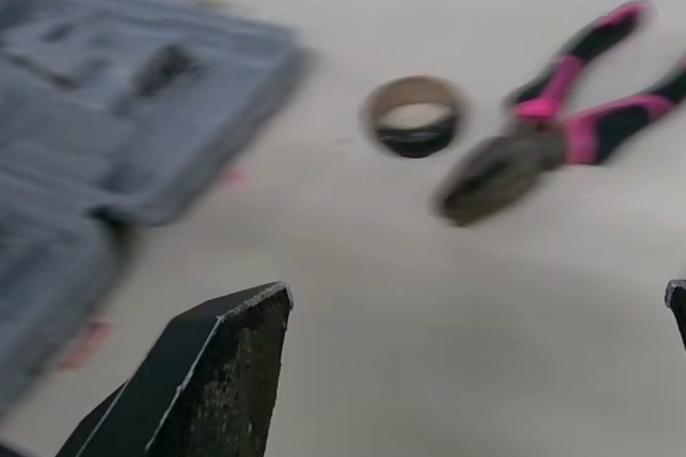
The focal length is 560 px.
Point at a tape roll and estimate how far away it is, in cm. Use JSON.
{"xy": [411, 142], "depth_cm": 23.1}
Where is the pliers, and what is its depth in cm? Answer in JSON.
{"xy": [505, 166], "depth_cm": 21.2}
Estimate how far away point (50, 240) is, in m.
0.205
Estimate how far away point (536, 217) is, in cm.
20.5
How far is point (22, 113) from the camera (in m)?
0.257
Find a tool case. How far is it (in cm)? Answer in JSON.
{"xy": [113, 102], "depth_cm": 25.4}
